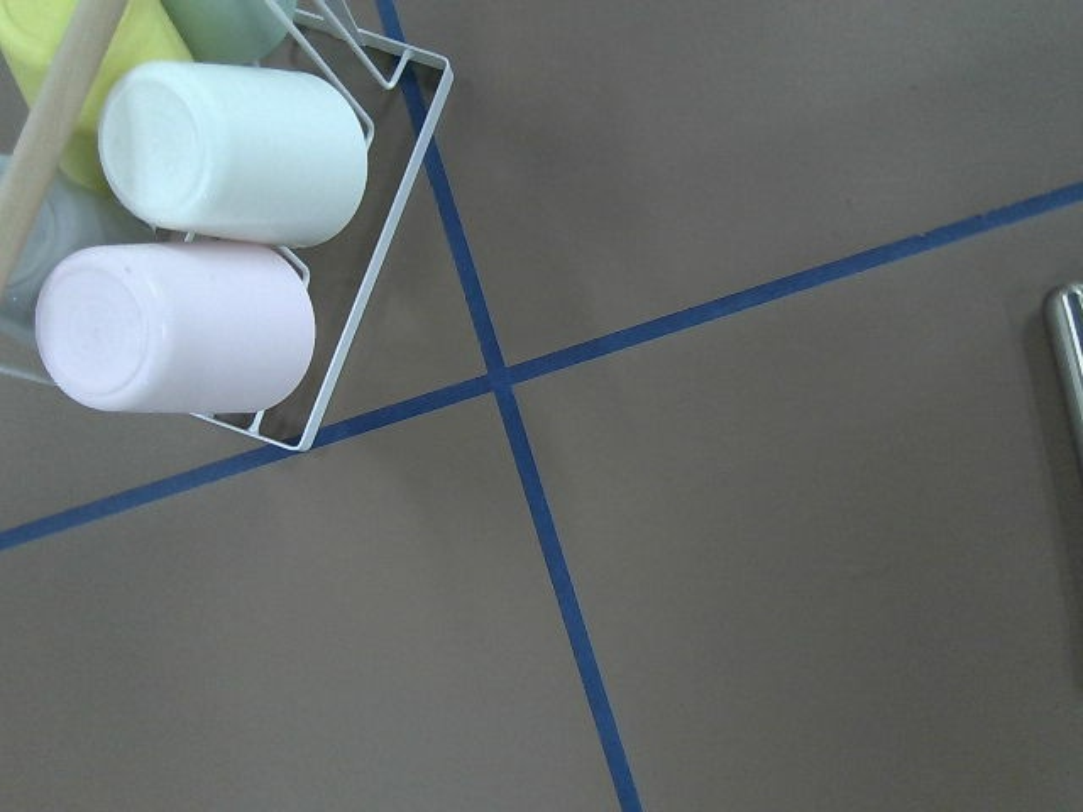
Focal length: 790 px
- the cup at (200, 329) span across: 0.062 m
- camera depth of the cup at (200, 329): 0.283 m
